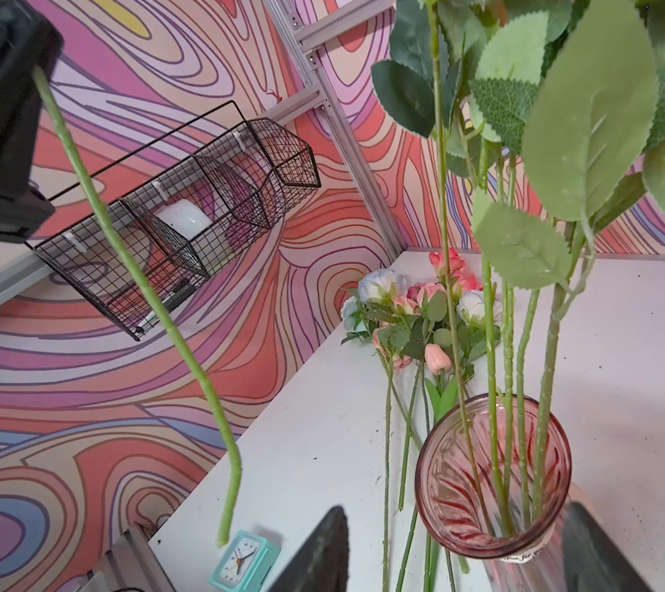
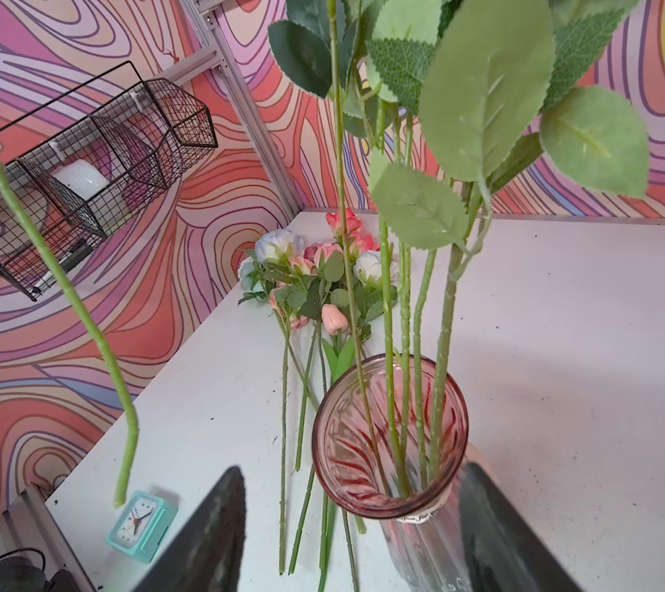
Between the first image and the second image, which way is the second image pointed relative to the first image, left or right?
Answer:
right
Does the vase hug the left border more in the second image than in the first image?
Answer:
yes
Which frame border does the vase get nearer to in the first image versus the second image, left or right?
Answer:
right
